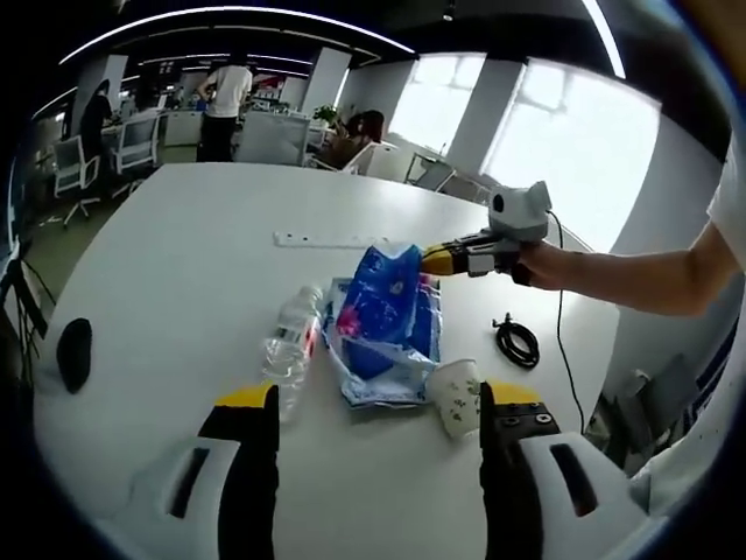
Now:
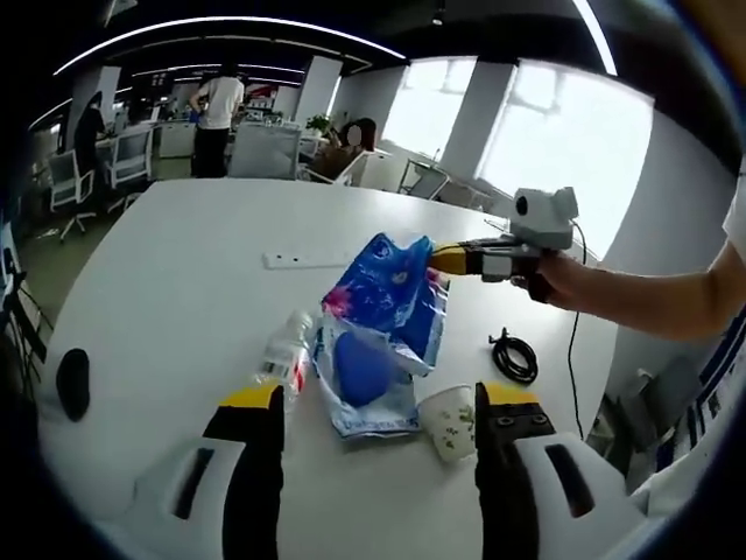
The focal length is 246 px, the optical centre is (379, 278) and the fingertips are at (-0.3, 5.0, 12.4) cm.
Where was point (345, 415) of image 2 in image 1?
[354, 385]
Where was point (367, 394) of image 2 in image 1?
[375, 367]
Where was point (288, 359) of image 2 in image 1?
[300, 326]
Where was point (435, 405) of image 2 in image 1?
[443, 376]
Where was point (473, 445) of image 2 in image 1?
[479, 431]
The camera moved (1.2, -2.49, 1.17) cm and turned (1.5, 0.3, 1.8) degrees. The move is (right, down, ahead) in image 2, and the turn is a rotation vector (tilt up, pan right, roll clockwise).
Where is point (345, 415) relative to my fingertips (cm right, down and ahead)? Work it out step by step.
Match in image 1: (354, 385)
Lens distortion: too large to triangulate
Depth by eye ≈ 23.7 cm
Right of the camera ≈ -3.7 cm
Down from the camera ≈ 15.0 cm
Offset = (right, down, depth) - fingertips = (-3.7, 15.0, 23.7) - (-0.3, 5.0, 12.4) = (-3.4, 10.0, 11.3) cm
Between the fingers? no
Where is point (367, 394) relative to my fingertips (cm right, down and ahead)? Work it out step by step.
Match in image 1: (375, 367)
Lens distortion: too large to triangulate
Depth by eye ≈ 27.3 cm
Right of the camera ≈ -1.4 cm
Down from the camera ≈ 14.1 cm
Offset = (right, down, depth) - fingertips = (-1.4, 14.1, 27.3) - (-0.3, 5.0, 12.4) = (-1.1, 9.1, 14.9) cm
Between the fingers? no
